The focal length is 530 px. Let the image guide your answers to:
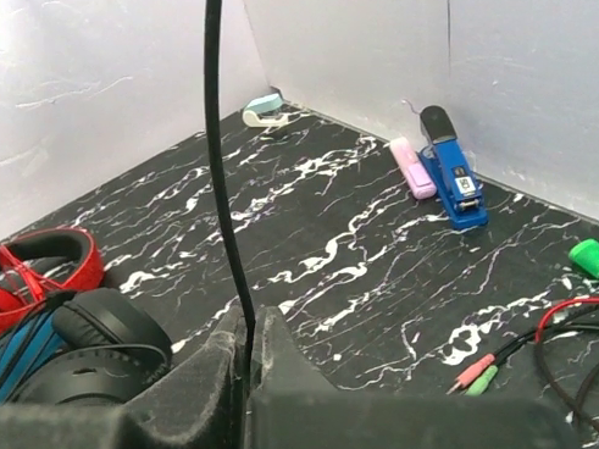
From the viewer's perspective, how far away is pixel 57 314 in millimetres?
399

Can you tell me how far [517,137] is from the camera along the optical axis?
0.54 m

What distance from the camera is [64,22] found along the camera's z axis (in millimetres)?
699

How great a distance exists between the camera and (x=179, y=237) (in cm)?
61.6

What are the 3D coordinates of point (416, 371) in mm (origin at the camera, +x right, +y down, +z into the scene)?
(88, 111, 397)

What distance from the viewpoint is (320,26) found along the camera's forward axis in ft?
2.34

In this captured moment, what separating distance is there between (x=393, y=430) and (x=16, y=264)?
1.948 ft

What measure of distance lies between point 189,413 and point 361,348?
0.37 metres

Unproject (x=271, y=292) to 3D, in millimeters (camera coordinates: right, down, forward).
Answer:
(-27, 65, 505)

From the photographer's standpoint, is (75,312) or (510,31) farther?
(510,31)

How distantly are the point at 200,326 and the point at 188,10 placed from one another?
514 mm

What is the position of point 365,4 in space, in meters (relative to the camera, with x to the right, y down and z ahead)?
(0.075, -0.253, 0.627)

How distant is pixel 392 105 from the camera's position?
0.67 m

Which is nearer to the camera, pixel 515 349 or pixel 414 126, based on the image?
pixel 515 349

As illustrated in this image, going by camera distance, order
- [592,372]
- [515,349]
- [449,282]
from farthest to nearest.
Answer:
[449,282]
[515,349]
[592,372]

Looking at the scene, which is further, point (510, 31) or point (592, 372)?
point (510, 31)

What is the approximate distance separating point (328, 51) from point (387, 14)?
0.14 meters

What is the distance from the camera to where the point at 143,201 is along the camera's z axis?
705 millimetres

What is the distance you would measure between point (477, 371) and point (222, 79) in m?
0.65

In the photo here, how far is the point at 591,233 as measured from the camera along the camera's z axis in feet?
1.53

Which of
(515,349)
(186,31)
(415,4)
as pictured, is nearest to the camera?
(515,349)

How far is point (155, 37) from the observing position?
77.6 cm

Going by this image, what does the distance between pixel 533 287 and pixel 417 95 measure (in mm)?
282
